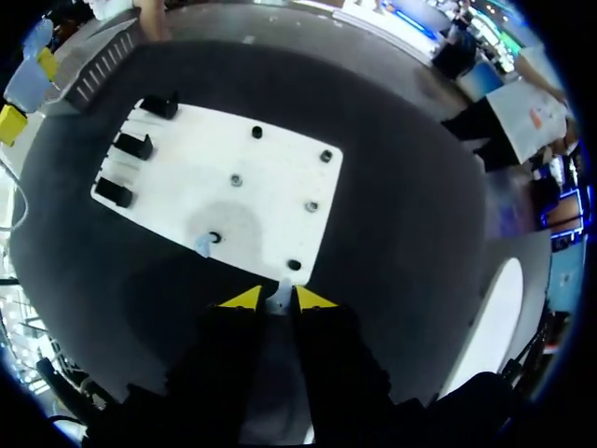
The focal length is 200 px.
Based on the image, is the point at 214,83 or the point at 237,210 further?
the point at 214,83

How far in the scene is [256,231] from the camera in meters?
0.188

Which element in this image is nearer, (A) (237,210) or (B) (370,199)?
(A) (237,210)

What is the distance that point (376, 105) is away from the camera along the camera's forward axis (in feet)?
0.782

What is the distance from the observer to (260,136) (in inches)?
7.86

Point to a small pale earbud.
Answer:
(278,295)

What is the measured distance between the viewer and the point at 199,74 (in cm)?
21.4

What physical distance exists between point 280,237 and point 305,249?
0.027m

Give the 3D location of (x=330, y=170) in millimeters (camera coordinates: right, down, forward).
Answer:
(47, -52, 207)

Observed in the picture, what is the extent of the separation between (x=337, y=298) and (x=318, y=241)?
0.065 m

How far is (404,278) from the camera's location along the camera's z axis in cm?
20.3

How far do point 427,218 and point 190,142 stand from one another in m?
0.312

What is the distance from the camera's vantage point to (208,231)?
0.596 feet

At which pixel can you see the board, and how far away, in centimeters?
(271,168), 19.9 centimeters

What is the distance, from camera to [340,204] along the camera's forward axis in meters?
0.206

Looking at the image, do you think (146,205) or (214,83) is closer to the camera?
(146,205)

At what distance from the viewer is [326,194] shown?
20.2 centimetres

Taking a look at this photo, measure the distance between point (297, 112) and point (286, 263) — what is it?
17.7cm

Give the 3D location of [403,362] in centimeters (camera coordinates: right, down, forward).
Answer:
(16.5, 20.4, 18.5)
